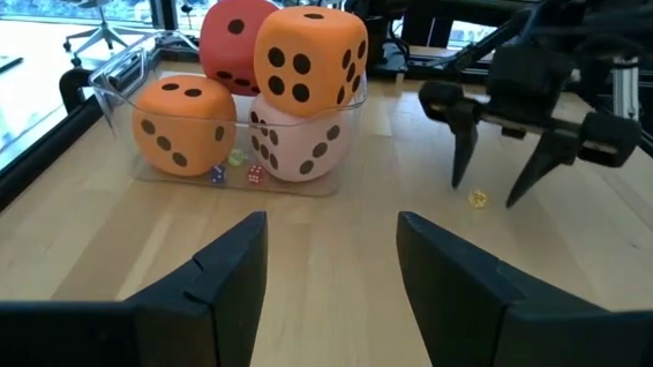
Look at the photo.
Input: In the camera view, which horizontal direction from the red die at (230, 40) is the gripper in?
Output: right
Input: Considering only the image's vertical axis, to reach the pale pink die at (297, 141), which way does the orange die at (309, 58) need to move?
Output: down
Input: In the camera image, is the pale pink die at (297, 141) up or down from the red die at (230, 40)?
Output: down
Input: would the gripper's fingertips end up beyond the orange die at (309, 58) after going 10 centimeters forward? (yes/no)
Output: No.
